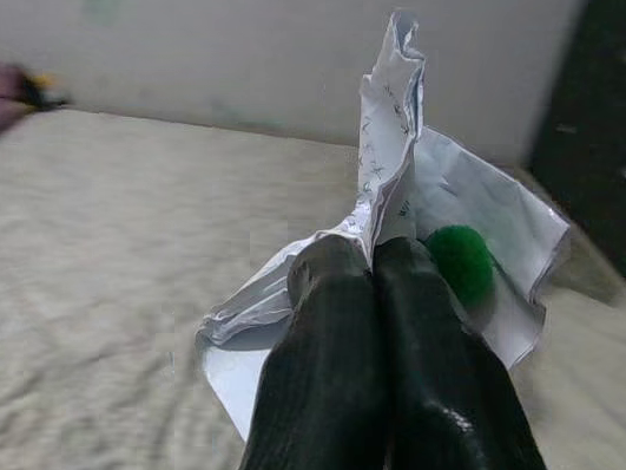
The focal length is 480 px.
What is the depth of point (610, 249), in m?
0.94
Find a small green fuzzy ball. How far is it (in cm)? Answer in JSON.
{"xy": [458, 247], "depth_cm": 11.3}
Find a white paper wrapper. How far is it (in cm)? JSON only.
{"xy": [421, 184], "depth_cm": 12.1}
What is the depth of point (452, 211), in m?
0.12
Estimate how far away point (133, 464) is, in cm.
47.7
